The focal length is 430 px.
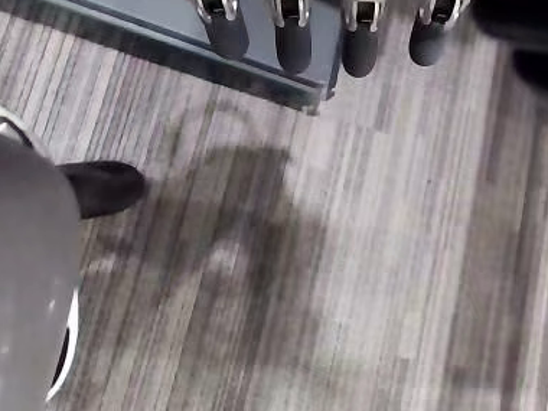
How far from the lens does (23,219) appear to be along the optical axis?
0.608ft

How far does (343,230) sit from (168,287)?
0.855 ft

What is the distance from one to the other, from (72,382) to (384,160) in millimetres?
514

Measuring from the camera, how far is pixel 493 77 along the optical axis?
2.459 feet

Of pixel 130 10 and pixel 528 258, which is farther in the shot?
pixel 528 258

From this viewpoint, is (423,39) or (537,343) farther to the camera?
(537,343)

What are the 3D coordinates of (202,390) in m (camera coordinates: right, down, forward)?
(-0.089, 0.243, 0.631)

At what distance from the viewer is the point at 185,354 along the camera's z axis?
0.63m

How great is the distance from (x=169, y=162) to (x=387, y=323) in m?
0.41

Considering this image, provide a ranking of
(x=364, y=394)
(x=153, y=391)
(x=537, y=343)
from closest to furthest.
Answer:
(x=153, y=391) → (x=364, y=394) → (x=537, y=343)

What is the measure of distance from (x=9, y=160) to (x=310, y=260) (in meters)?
0.51

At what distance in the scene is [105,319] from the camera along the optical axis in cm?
60.5

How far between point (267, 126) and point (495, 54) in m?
0.46

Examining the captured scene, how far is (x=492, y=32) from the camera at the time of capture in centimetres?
7.4

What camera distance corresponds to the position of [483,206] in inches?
29.09

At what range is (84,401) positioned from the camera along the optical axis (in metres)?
0.60

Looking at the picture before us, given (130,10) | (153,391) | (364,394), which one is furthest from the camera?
(364,394)

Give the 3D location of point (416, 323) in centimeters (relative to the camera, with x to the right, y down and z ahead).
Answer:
(23.2, 19.2, 70.5)

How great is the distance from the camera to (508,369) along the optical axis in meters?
0.74

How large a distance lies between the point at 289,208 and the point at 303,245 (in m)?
0.06

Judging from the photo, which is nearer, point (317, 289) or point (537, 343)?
point (317, 289)

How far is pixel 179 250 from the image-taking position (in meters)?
0.62

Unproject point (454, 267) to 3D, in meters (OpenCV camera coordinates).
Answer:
(0.309, 0.107, 0.723)
